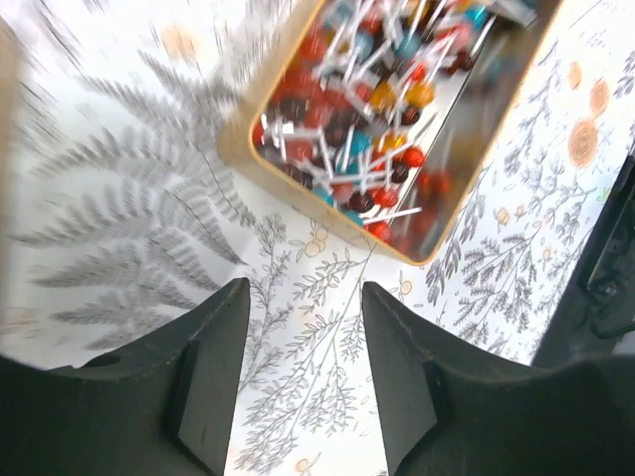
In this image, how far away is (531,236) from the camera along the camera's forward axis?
317mm

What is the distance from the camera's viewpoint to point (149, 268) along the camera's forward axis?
18.8 centimetres

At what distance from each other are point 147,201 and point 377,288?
11.6cm

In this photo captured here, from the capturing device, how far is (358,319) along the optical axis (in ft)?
0.82

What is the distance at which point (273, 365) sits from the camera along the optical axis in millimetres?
227

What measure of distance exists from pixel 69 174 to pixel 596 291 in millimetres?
426

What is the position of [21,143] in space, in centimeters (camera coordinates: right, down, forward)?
(-12.1, -3.9, 15.7)

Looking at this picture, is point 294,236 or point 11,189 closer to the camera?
point 11,189

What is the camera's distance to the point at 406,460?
0.279 feet

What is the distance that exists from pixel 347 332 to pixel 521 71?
7.17 inches

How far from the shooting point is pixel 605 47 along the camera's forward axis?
0.32m

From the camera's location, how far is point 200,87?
7.32 inches

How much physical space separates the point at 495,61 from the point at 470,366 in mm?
233

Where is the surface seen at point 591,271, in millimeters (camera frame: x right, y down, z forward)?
(248, 31, 359)

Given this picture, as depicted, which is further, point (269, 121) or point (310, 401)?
point (310, 401)

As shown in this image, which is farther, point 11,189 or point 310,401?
point 310,401

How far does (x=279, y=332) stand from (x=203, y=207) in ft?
0.28

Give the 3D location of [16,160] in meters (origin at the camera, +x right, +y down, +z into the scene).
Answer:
(-0.124, -0.032, 0.157)

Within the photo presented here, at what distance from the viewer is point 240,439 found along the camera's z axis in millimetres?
225

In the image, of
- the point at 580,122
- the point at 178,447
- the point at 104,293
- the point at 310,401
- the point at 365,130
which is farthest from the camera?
the point at 580,122

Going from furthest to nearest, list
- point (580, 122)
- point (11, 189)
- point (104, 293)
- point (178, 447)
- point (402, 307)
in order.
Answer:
point (580, 122) → point (104, 293) → point (11, 189) → point (402, 307) → point (178, 447)

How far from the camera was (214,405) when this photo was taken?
0.320ft

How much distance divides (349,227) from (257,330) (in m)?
0.08
